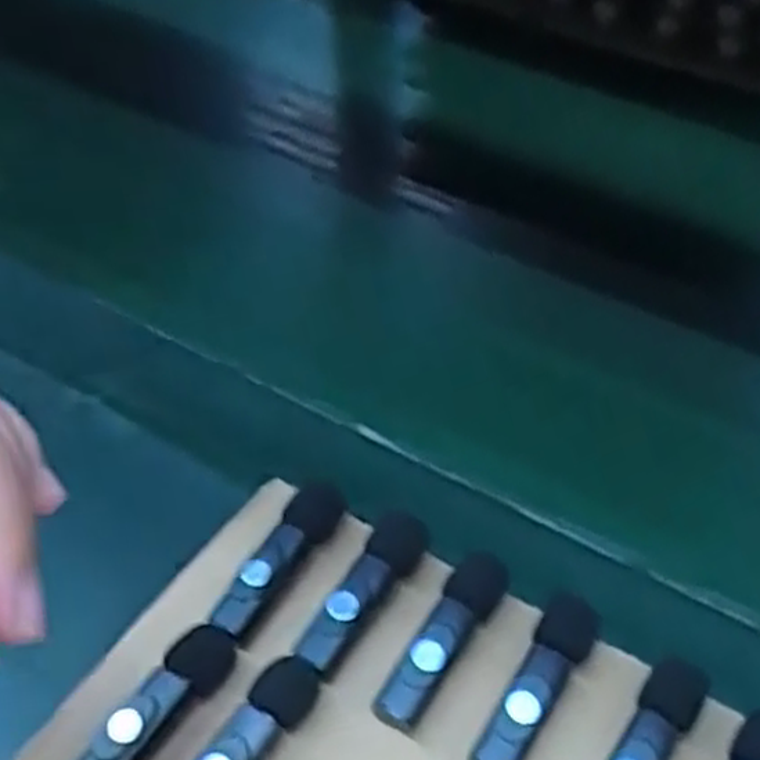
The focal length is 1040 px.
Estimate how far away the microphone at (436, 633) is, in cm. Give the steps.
Edge pixels: (495, 558), (385, 723)
Physical size across the line of sight: about 6.5 cm
Size in pixels = sqrt((495 - 385)^2 + (723 - 558)^2) = 198 px
Depth = focal length * physical size / size in pixels = 1040 * 6.5 / 198 = 34.1 cm
